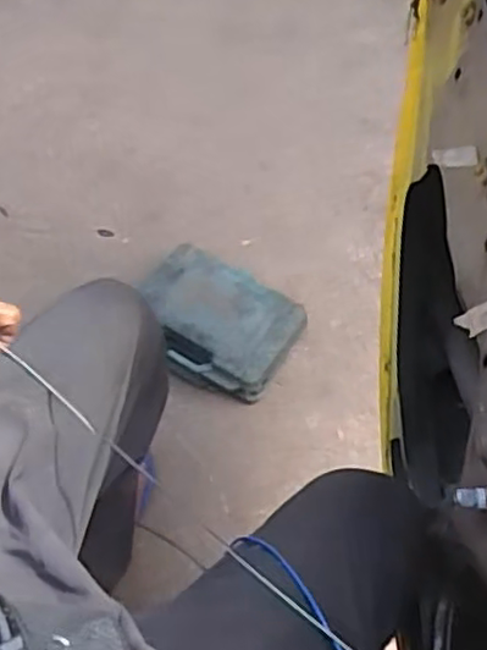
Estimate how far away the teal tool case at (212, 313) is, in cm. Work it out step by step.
Edge pixels: (140, 281), (280, 365)
Physical size ≈ 25.2 cm
Size in pixels = sqrt((280 - 140)^2 + (365 - 281)^2) = 163 px
Focal length ≈ 770 px
Distance from the camera = focal length * physical size / size in pixels = 770 * 25.2 / 163 = 119.0 cm
